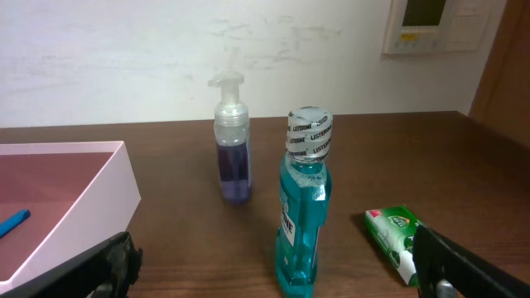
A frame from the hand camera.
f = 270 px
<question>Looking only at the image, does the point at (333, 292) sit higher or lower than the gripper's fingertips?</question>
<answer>lower</answer>
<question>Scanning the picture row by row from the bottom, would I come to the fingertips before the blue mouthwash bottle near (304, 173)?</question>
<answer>yes</answer>
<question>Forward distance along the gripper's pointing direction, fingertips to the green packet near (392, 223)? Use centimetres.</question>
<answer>around 16.2 cm</answer>
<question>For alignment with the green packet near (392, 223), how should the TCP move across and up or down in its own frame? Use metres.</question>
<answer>0.142 m right; 0.125 m down</answer>
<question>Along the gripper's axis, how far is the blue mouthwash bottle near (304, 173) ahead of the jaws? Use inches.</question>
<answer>around 3.7 in</answer>
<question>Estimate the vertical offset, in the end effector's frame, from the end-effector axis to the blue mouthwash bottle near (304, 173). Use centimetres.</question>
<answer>2.4 cm down</answer>
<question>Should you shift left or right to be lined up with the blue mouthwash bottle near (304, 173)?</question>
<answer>right</answer>
